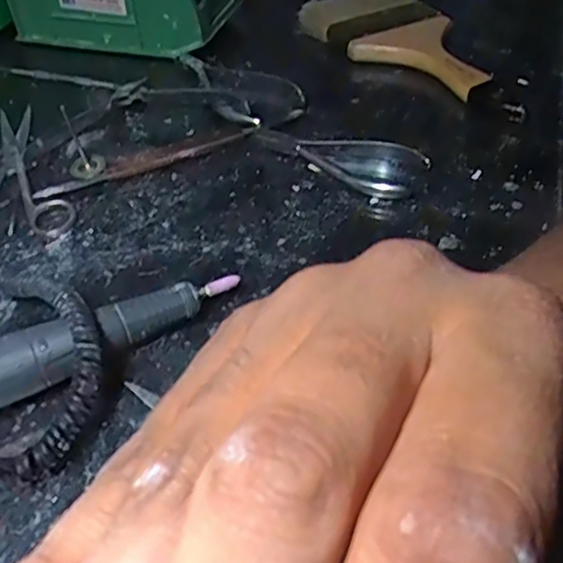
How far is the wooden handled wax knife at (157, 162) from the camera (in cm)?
39.5
